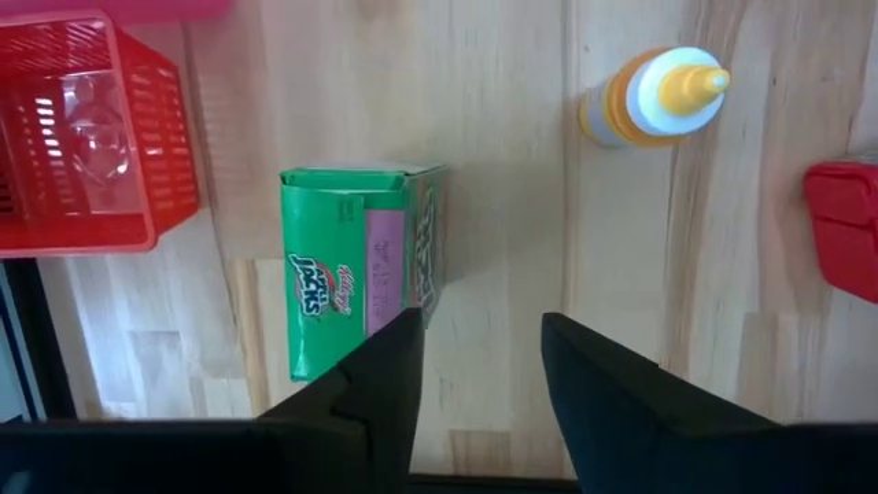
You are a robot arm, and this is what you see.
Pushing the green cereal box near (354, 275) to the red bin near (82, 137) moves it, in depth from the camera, farther
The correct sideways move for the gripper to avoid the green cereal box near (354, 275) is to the right.
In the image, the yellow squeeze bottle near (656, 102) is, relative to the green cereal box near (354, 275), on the right.
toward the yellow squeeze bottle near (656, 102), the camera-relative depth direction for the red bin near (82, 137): closer
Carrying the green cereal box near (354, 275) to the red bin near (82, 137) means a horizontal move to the left in the frame.
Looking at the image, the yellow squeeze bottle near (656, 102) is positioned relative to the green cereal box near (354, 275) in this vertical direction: up.
